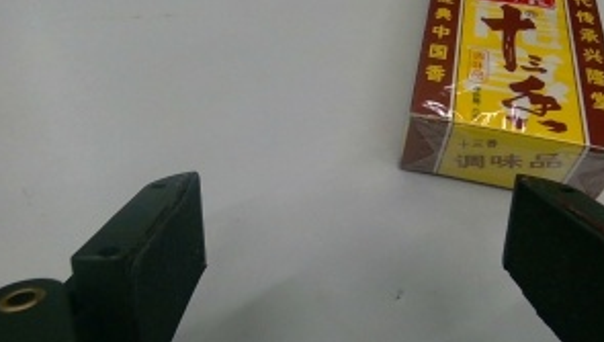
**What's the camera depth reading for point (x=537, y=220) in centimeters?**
Depth: 8.4 cm.

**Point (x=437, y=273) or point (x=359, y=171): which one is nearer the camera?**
The closer one is point (x=437, y=273).

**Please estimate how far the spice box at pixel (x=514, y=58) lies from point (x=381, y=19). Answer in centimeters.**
Looks like 7.0 cm.

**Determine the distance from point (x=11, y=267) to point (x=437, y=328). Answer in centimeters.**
approx 11.5 cm

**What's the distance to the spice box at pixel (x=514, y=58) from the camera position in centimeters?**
About 13.6 cm from the camera.

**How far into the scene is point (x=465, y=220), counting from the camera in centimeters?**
Point (x=465, y=220) sits about 12.9 cm away.

